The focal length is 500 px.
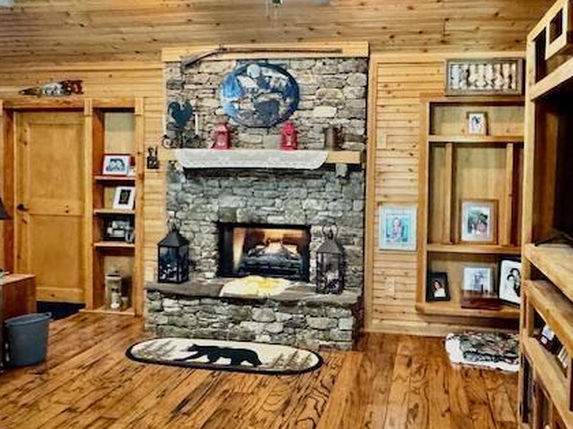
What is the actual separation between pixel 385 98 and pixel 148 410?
10.5 ft

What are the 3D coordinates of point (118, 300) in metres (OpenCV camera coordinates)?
(-1.79, 0.91, 5.53)

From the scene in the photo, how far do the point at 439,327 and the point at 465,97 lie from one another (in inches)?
85.3

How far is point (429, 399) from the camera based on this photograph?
341 centimetres

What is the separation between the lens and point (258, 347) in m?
4.37

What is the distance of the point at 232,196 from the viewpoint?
4948 millimetres

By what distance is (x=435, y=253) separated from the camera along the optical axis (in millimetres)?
4693

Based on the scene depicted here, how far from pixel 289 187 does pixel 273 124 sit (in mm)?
626

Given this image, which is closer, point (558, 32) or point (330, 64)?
point (558, 32)

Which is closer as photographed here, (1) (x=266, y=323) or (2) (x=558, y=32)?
(2) (x=558, y=32)

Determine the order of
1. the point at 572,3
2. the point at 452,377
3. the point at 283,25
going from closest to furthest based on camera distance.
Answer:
the point at 572,3
the point at 452,377
the point at 283,25

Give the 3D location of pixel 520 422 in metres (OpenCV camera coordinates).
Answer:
(1.36, 1.21, 2.89)

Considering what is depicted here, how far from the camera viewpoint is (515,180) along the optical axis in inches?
173

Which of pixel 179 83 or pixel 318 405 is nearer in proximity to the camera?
pixel 318 405

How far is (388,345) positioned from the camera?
4.46 m

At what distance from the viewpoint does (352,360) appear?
4.12 metres

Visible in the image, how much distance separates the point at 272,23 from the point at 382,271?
2541 millimetres

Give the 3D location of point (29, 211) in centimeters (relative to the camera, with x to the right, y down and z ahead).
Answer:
(-293, -5, 589)

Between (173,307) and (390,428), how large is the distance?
7.77ft

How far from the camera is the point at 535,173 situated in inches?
102

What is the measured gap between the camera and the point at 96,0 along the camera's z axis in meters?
4.40

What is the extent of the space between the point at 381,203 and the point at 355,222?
31 cm

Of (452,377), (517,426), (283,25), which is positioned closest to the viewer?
(517,426)
